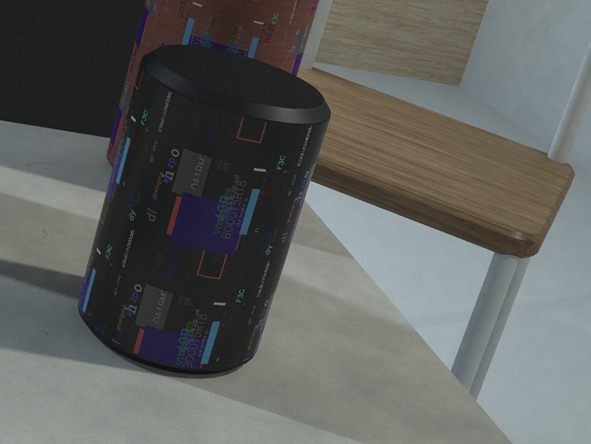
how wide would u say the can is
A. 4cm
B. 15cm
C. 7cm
C.
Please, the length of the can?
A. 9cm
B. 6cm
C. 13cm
C.
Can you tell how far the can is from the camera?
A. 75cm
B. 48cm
B.
